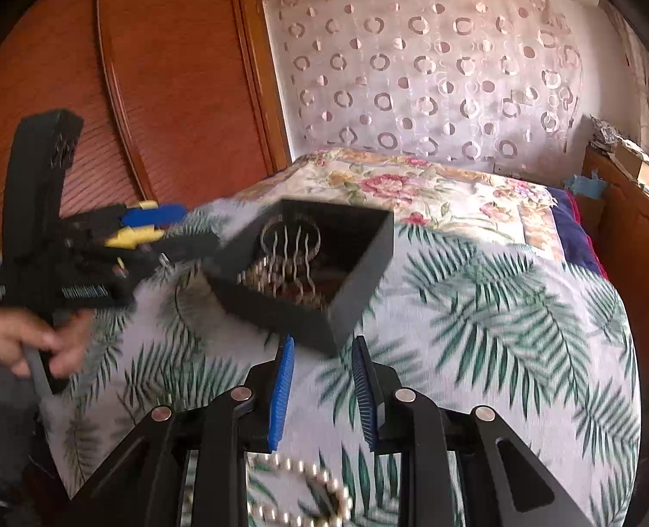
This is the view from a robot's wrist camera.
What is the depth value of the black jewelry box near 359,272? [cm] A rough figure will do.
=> About 18 centimeters.
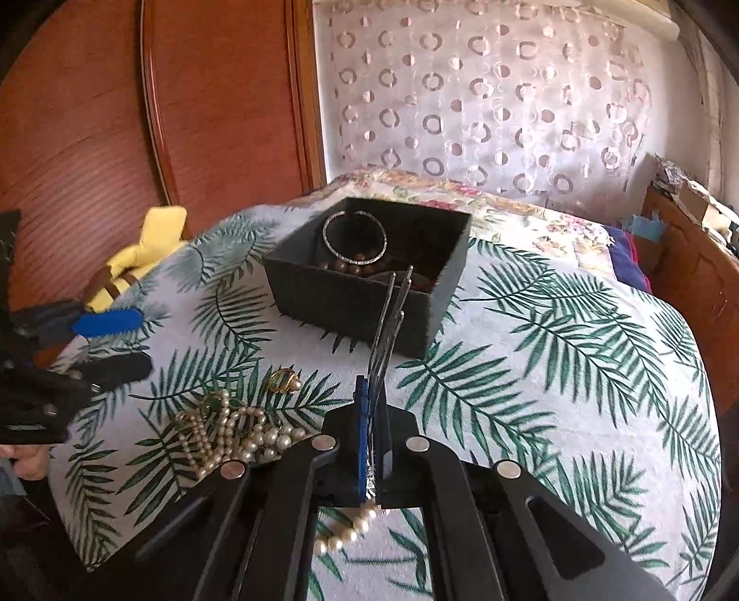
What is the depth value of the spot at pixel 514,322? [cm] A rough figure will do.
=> About 21 centimeters.
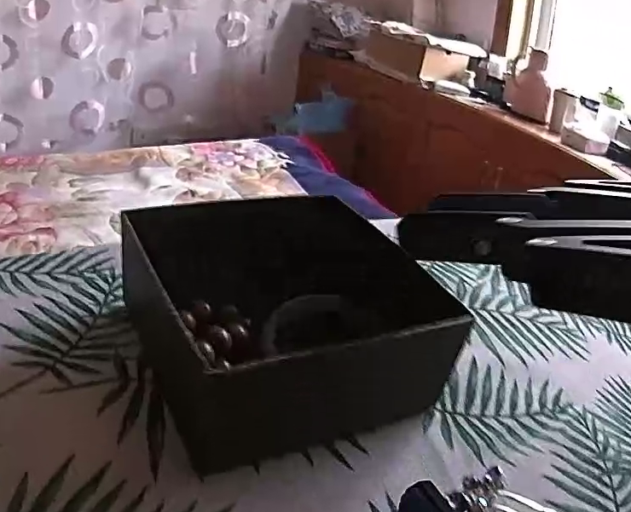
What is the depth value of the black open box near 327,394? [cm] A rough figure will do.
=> About 20 centimeters.
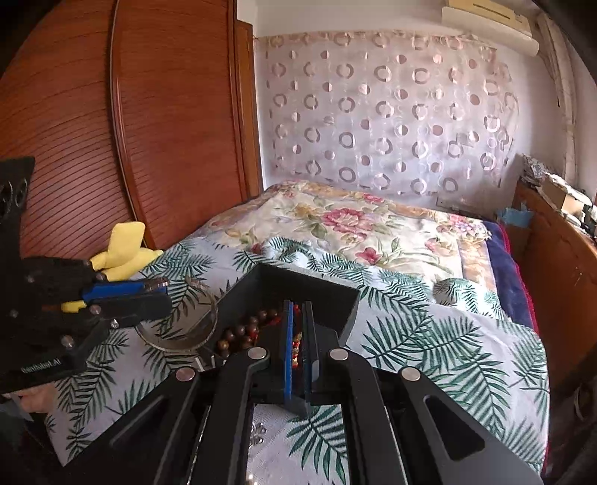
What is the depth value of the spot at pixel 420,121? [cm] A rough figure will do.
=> About 143 centimeters.
